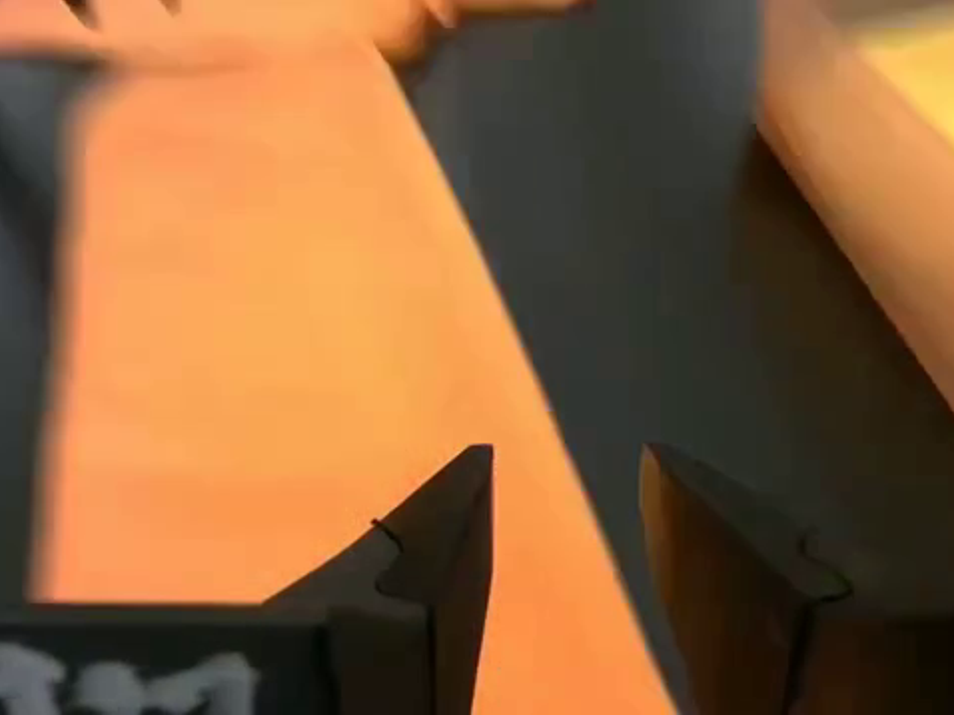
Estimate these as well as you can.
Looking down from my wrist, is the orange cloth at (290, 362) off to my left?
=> Yes.
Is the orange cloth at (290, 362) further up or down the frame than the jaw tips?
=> Up.
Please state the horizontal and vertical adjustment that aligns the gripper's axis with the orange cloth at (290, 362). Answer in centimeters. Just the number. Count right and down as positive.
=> (-8.5, 2.4)
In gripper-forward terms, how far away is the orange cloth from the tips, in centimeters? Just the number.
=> 11.2
